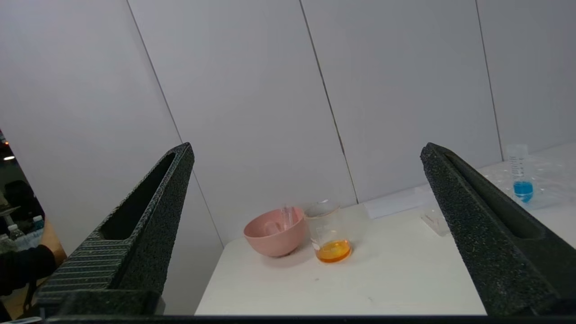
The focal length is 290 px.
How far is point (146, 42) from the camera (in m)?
0.71
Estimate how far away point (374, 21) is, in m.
0.69
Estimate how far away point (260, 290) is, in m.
0.55
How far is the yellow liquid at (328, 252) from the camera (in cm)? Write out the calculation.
Physical size ≈ 6.9 cm
Edges: (317, 257), (350, 245)
Size in pixels = sqrt((350 - 317)^2 + (257 - 245)^2) = 35 px
Depth = focal length * physical size / size in pixels = 290 * 6.9 / 35 = 57.2 cm
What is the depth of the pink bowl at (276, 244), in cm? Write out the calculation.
Physical size ≈ 13.2 cm
Edges: (247, 240), (306, 226)
Size in pixels = sqrt((306 - 247)^2 + (240 - 226)^2) = 61 px
Depth = focal length * physical size / size in pixels = 290 * 13.2 / 61 = 62.8 cm
